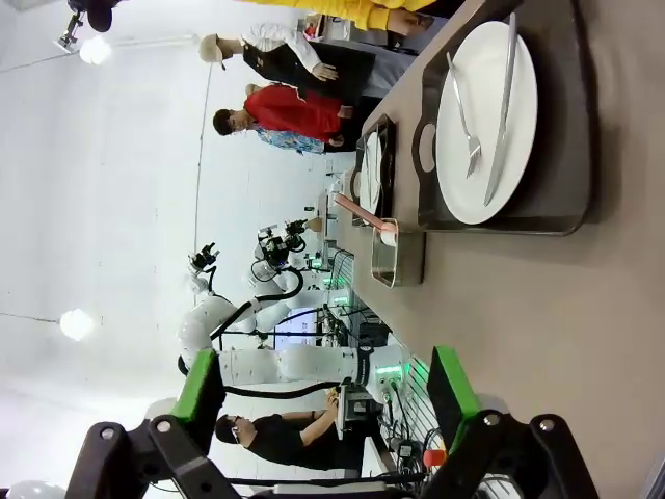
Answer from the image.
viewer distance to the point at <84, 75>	379.8 cm
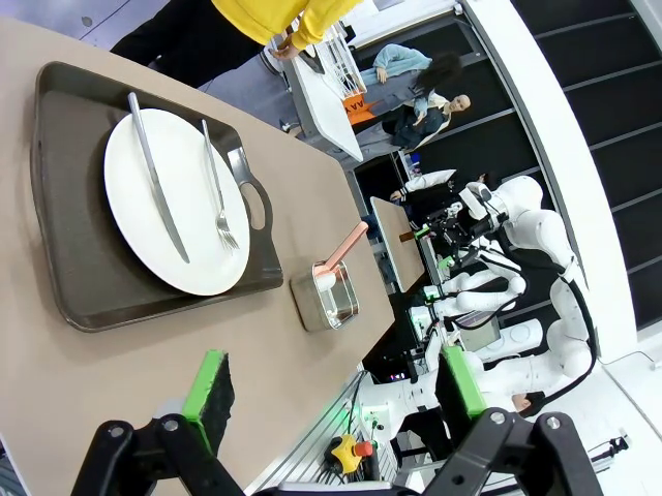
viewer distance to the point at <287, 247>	71.1 cm
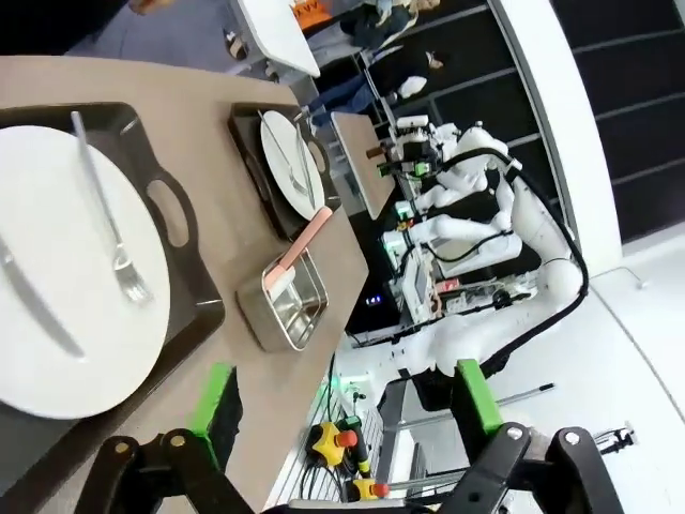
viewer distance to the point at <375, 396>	107.3 cm
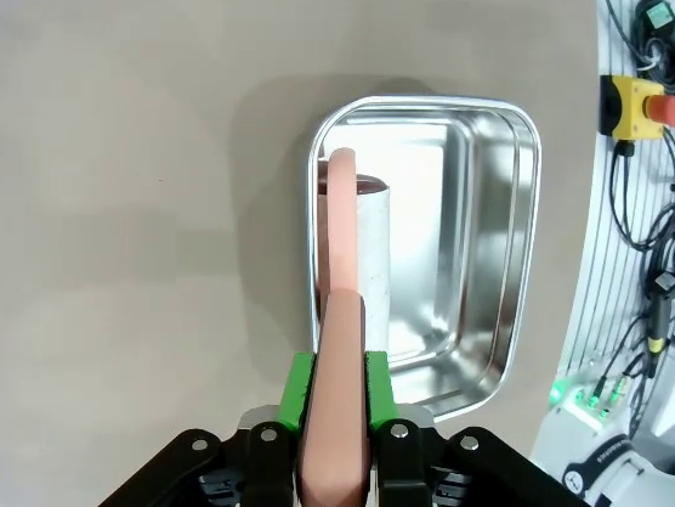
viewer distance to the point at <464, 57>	24.2 cm
